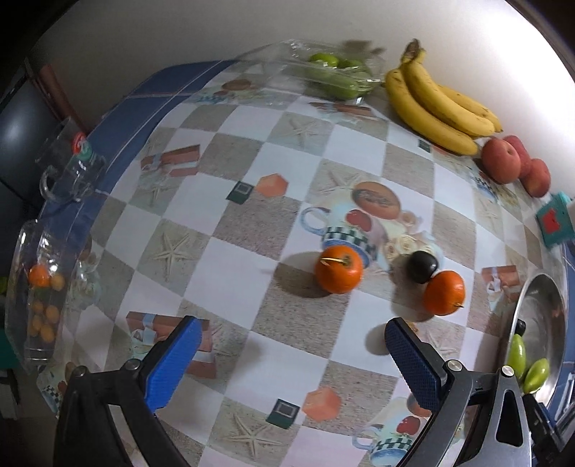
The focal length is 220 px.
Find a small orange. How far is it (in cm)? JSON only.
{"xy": [340, 265], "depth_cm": 15.2}
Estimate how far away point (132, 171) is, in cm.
22.5
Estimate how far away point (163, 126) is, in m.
0.24
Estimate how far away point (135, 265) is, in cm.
18.4
